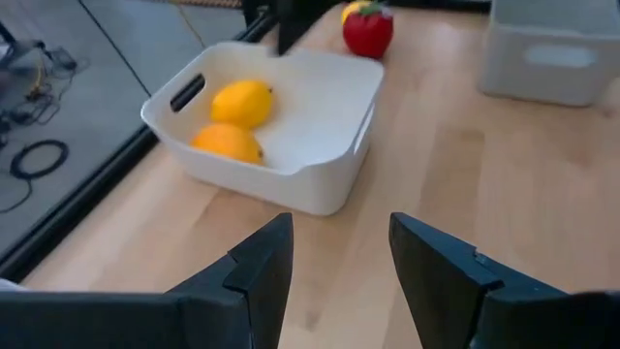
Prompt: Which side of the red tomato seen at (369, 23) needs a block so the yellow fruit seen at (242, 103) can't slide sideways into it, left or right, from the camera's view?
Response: left

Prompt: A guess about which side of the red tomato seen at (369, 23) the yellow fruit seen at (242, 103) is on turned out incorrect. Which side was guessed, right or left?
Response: right

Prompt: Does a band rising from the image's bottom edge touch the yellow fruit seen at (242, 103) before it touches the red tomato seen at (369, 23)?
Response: yes

